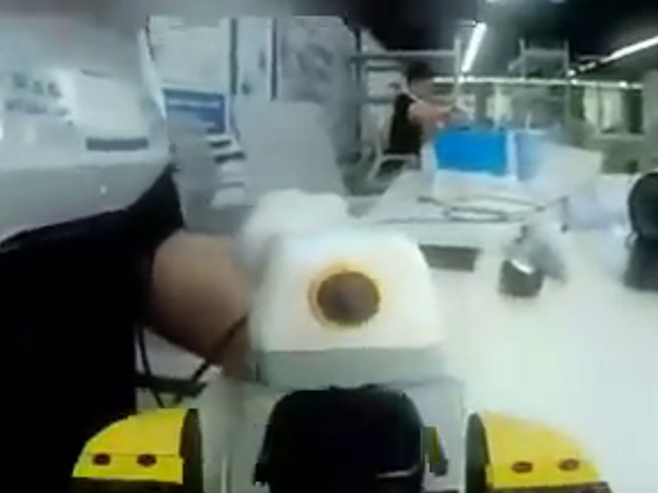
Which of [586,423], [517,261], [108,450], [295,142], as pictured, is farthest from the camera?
[295,142]

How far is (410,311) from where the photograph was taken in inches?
7.40

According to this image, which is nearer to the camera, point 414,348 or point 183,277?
point 414,348

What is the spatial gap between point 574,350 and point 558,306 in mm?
103

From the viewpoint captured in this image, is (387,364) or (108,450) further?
(387,364)

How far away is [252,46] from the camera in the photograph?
344.2 centimetres

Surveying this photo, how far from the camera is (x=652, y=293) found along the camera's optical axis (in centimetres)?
46.5

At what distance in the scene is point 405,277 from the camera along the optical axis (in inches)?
7.34

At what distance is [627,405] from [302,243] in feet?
0.858

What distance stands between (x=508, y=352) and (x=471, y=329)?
52mm

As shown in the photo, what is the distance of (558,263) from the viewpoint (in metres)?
0.538

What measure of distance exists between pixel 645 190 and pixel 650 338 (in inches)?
7.68

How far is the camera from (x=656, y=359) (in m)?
0.329

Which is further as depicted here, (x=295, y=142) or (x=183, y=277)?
(x=295, y=142)

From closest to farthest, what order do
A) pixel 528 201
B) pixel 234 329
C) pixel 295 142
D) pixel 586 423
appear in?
pixel 586 423, pixel 234 329, pixel 528 201, pixel 295 142

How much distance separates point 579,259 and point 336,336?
547mm

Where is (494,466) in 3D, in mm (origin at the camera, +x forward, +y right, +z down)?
(87, 32, 45)

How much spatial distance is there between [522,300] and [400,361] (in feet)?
1.133

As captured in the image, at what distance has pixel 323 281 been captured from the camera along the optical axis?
0.181m

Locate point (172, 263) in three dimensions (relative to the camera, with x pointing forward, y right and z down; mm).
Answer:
(352, -117, 15)

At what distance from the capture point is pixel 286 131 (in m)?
1.470

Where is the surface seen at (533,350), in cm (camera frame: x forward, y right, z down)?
(37.8, 17.0, 9.1)

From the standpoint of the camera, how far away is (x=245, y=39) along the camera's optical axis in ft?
10.981
